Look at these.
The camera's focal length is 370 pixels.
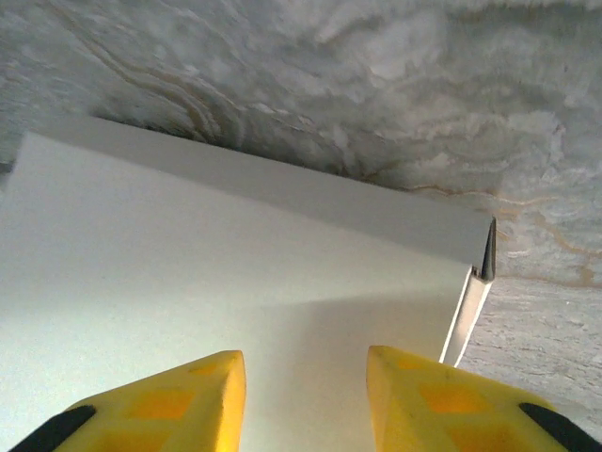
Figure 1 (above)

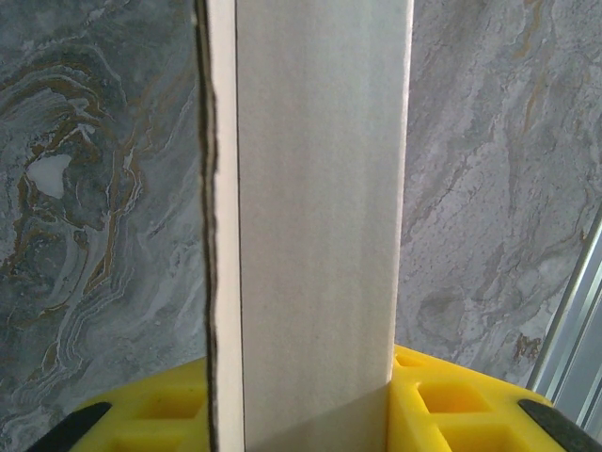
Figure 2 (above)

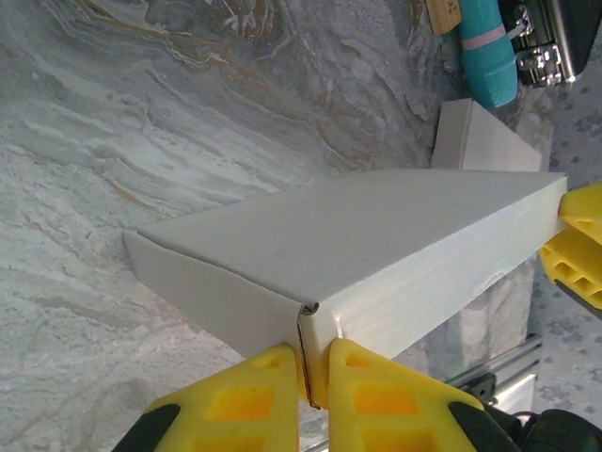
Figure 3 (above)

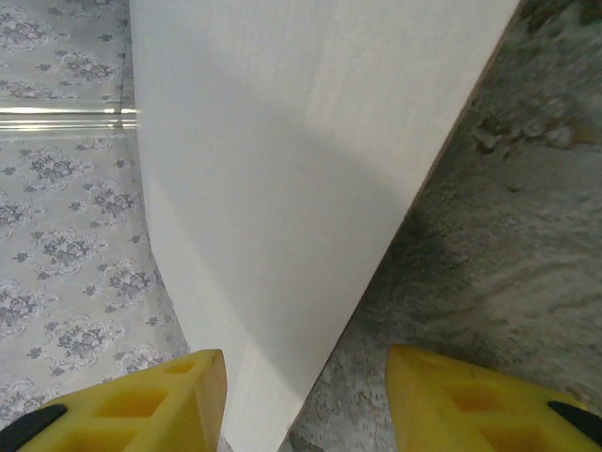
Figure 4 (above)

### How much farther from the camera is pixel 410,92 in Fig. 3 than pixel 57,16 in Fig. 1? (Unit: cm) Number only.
15.5

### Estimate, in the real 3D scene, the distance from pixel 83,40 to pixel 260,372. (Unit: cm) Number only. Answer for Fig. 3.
16.2

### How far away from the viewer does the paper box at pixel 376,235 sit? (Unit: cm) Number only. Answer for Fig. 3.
12.7

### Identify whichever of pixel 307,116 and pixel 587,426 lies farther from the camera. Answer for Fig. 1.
pixel 587,426

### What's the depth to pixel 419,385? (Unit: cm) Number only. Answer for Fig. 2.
6.8

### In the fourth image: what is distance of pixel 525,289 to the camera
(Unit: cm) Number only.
7.1

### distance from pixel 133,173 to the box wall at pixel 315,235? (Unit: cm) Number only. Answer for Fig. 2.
14.9

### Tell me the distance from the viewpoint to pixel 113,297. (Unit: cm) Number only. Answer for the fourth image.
47.7

